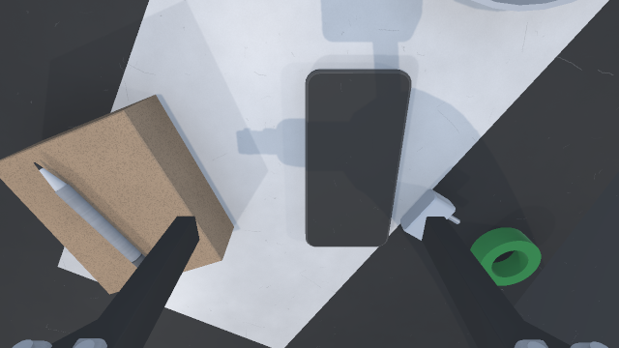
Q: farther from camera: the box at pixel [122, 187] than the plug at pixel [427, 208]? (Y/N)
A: N
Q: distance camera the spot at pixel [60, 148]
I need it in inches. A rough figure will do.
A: ~8 inches
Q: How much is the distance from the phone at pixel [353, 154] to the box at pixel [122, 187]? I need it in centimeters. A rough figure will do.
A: ~16 centimeters
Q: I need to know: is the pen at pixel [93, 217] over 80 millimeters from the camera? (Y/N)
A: Y
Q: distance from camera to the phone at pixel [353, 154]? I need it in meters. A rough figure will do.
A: ~0.23 meters
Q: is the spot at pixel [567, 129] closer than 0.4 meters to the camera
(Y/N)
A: Y
